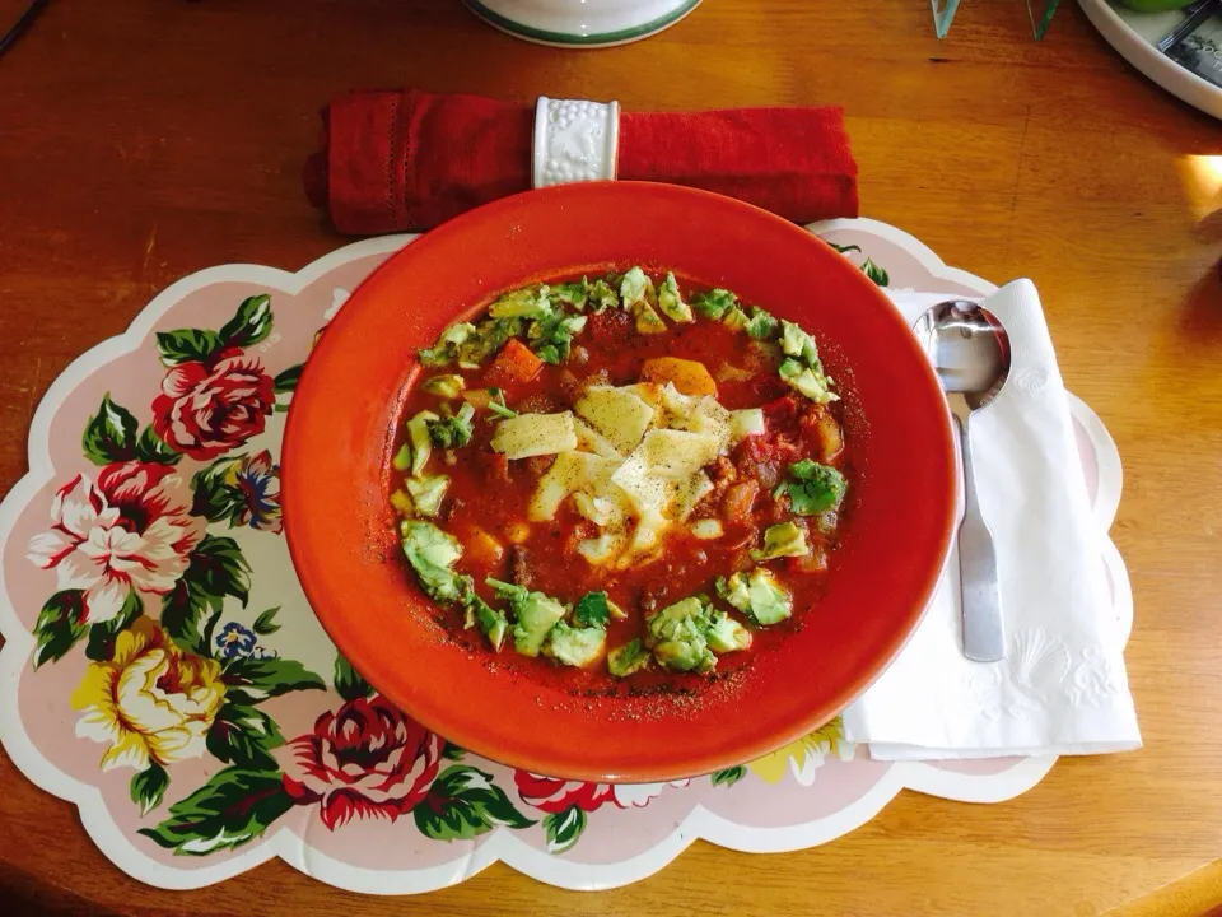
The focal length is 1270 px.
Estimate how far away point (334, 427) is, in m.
0.475
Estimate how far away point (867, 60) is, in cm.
61.4
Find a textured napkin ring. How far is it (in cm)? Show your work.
Position in the image: (574, 140)
Endpoints: (531, 176), (619, 105)
Span in the image = √((619 − 531)² + (176 − 105)²) = 113 px
Physical span ≈ 4.8 cm
Distance = focal length × physical span / span in the image = 1270 × 4.8 / 113 = 53.9 cm
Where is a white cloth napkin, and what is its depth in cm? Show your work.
Position in the image: (1035, 590)
Endpoints: (997, 754), (1031, 284)
Span in the image = √((1031 − 997)² + (754 − 284)²) = 471 px
Physical span ≈ 17.8 cm
Distance = focal length × physical span / span in the image = 1270 × 17.8 / 471 = 48.0 cm
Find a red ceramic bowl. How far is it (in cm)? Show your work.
Position in the image: (541, 707)
Endpoints: (281, 473), (954, 493)
Span in the image = √((954 − 281)² + (493 − 473)²) = 673 px
Physical span ≈ 25.0 cm
Distance = focal length × physical span / span in the image = 1270 × 25.0 / 673 = 47.2 cm
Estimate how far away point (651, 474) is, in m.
0.481
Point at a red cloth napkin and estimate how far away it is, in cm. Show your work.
Position in the image: (495, 158)
Endpoints: (308, 162), (850, 158)
Span in the image = √((850 − 308)² + (162 − 158)²) = 542 px
Physical span ≈ 23.3 cm
Distance = focal length × physical span / span in the image = 1270 × 23.3 / 542 = 54.6 cm
